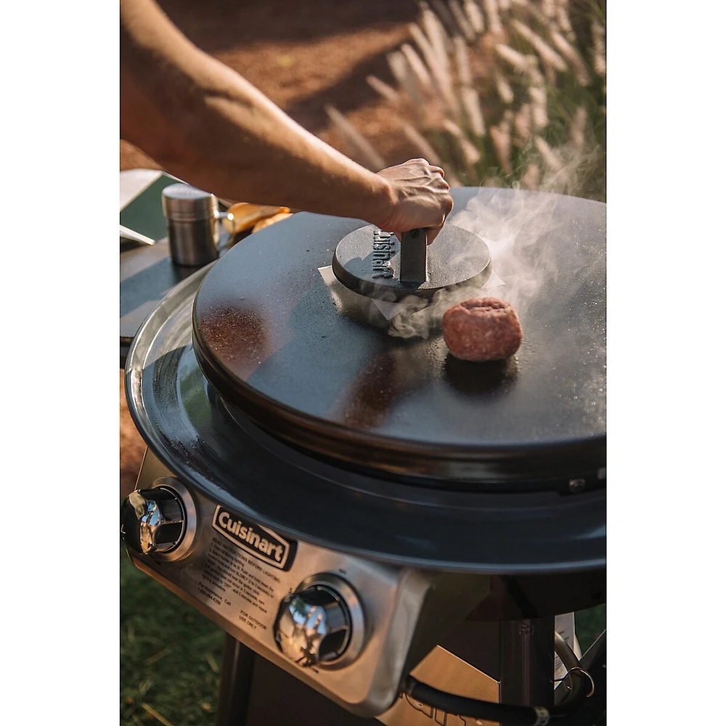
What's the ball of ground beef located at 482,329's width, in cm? Around 7.0 centimetres, I'd say.
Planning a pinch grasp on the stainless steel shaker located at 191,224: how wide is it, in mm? That'd be about 67 millimetres.
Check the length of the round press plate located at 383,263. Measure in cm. My estimate is 15.9 centimetres.
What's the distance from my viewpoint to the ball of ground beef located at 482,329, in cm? 113.2 centimetres, roughly.
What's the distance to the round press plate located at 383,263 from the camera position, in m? The depth is 1.291 metres.
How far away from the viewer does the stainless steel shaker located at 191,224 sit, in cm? 168.4 centimetres, roughly.
